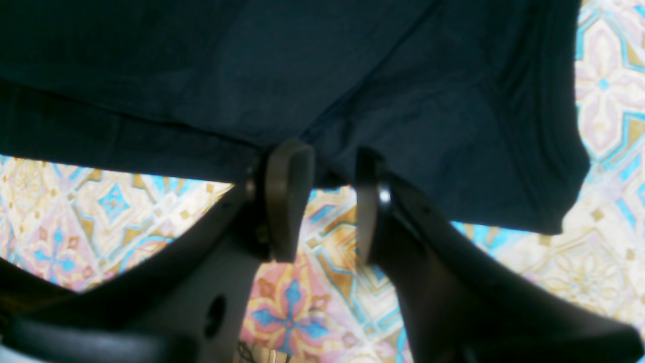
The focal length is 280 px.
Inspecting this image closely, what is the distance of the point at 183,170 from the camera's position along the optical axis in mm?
238

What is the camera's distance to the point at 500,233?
0.599 ft

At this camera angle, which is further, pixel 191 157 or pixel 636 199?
pixel 191 157

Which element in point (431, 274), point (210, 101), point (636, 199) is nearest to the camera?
point (431, 274)

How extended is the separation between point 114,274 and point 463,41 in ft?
1.14

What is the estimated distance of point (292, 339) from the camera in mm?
211

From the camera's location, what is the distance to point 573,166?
17.4cm

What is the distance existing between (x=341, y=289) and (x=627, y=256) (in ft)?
0.59

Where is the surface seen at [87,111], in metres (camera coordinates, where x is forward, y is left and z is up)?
(0.260, 0.224, 0.067)

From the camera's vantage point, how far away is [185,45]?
24.2 cm

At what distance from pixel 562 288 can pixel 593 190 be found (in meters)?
0.06

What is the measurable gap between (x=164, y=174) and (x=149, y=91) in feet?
0.25

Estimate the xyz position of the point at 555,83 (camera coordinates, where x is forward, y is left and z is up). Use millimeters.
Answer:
(178, -151, 64)

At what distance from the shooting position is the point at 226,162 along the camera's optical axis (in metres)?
0.23

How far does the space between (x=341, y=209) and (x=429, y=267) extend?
141 mm

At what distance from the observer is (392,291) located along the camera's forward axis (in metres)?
0.20

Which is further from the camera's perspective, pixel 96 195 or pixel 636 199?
pixel 96 195

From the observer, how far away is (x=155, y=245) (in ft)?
0.81

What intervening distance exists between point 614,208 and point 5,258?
0.54m

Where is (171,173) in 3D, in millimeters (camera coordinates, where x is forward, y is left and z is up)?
(241, 133, 8)

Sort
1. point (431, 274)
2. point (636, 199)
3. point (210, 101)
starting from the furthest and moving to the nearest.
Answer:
1. point (210, 101)
2. point (636, 199)
3. point (431, 274)

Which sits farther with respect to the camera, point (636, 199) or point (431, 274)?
point (636, 199)

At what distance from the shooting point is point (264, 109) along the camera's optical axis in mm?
222
